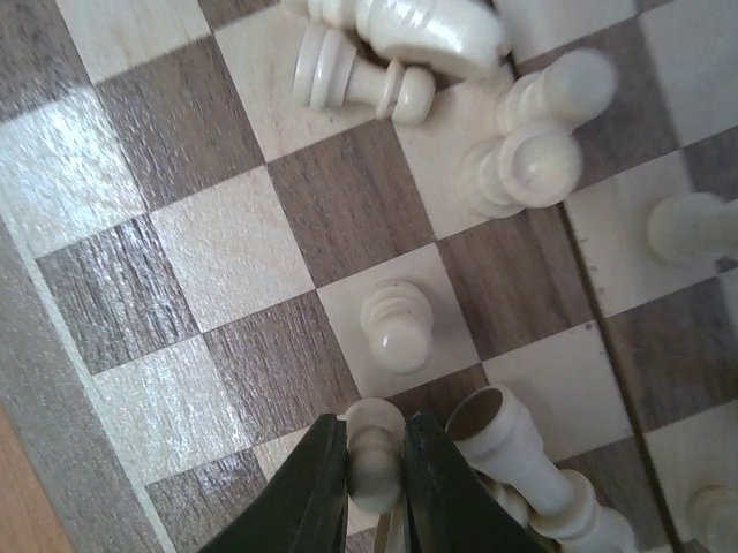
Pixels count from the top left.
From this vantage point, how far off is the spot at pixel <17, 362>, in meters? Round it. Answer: Maybe 0.11 m.
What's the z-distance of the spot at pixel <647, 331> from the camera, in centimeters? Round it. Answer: 11 cm or so.
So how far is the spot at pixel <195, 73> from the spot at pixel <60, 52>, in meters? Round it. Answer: Looks like 0.03 m.
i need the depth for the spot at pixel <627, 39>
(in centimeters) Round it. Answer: It's roughly 10 cm from the lens.
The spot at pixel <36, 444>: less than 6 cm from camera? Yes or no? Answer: no
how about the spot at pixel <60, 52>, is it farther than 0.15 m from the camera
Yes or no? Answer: no
